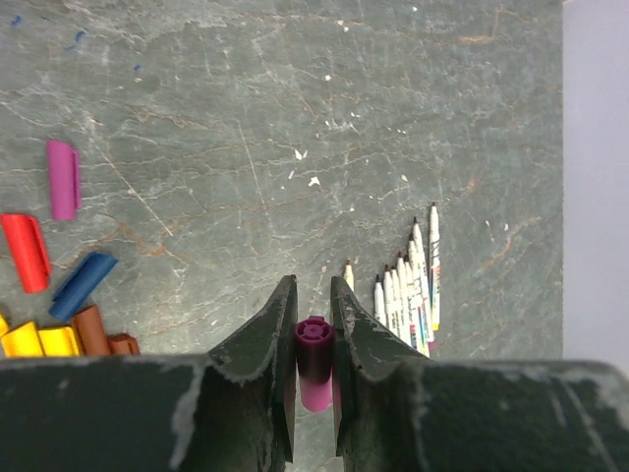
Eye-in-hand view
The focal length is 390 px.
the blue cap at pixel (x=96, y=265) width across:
1.4 centimetres
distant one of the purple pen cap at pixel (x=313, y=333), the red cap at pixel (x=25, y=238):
the red cap
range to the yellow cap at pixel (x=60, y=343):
20.1 centimetres
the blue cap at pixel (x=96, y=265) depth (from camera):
21.1 centimetres
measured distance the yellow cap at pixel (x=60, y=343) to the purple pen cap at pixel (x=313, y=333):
16.1 centimetres
